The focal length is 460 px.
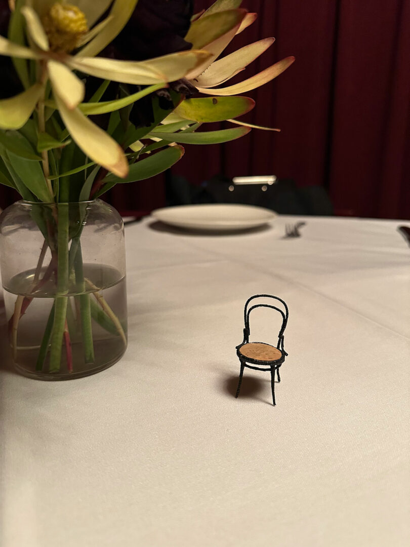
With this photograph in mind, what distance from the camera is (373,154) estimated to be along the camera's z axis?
7.91ft

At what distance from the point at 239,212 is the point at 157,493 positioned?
3.04 ft

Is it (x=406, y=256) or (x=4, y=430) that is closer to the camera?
(x=4, y=430)

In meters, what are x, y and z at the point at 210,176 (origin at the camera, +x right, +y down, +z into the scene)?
(0.03, -0.55, 2.61)

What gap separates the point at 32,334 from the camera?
15.9 inches

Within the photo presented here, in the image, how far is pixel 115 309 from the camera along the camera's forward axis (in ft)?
1.42

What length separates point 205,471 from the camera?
11.7 inches

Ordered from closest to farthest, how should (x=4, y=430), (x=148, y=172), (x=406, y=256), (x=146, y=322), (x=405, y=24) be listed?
1. (x=4, y=430)
2. (x=148, y=172)
3. (x=146, y=322)
4. (x=406, y=256)
5. (x=405, y=24)

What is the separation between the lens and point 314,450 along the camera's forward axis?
32cm

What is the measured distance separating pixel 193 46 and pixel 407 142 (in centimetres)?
231

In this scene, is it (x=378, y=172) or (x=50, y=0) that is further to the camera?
(x=378, y=172)

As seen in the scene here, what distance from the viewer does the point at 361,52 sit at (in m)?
2.28

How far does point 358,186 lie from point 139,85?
7.62 feet

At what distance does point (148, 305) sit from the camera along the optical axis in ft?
1.98

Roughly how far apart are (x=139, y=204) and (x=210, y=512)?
2481 millimetres

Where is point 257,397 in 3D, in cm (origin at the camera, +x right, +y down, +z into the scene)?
(4, 10, 38)

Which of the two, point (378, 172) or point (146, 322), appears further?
point (378, 172)

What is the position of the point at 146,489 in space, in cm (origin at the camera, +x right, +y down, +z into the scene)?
(-4, 13, 28)

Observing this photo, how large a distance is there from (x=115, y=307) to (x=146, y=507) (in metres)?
0.20

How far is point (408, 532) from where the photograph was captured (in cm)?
25

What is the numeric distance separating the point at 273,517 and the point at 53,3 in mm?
328

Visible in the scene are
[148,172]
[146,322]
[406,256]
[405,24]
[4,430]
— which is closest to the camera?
[4,430]

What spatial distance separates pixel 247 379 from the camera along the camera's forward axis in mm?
413
